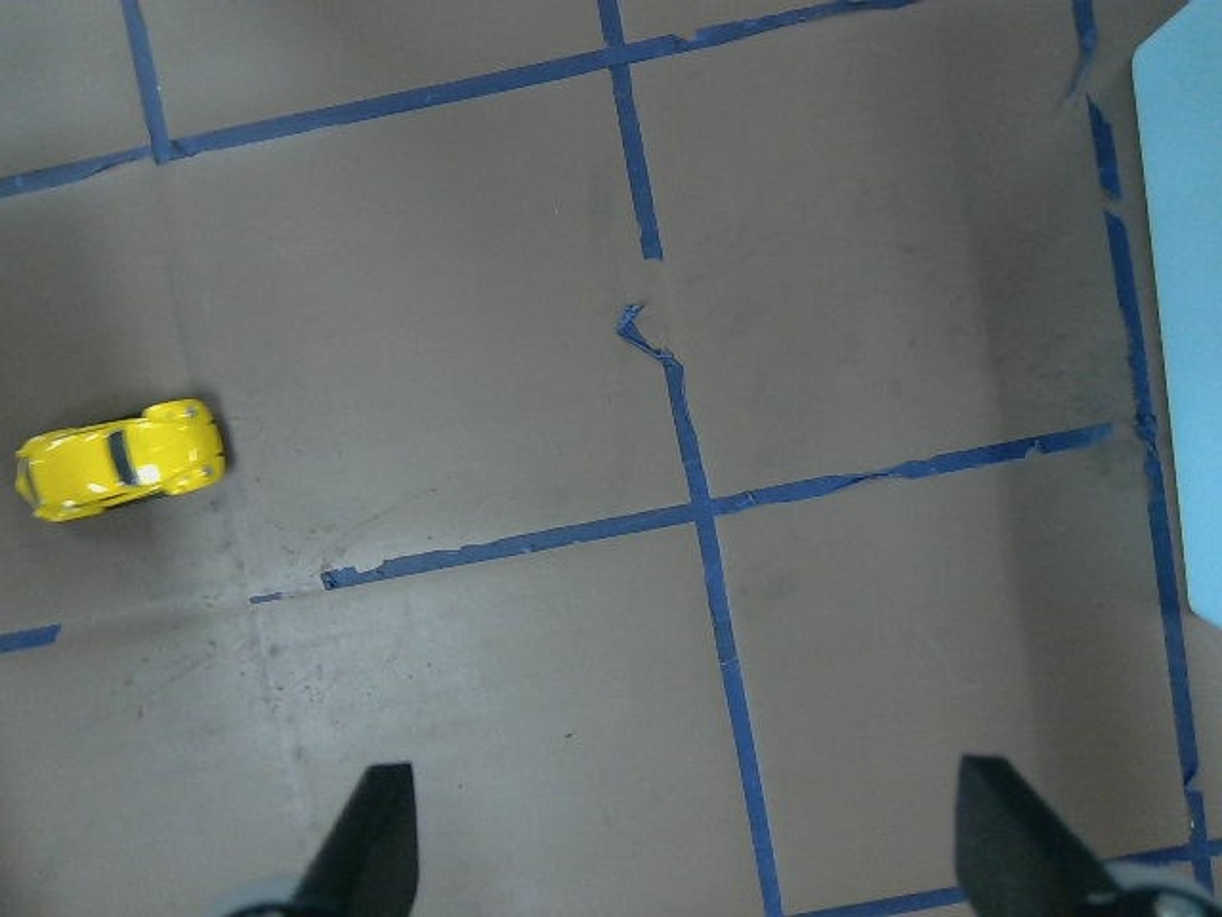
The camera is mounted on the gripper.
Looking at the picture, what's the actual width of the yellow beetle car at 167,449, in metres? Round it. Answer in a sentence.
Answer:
The yellow beetle car at 167,449 has a width of 0.04 metres.
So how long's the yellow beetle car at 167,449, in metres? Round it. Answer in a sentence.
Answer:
The longest visible dimension of the yellow beetle car at 167,449 is 0.11 metres.
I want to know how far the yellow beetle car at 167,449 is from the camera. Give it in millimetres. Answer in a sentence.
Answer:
The yellow beetle car at 167,449 is at a depth of 446 millimetres.
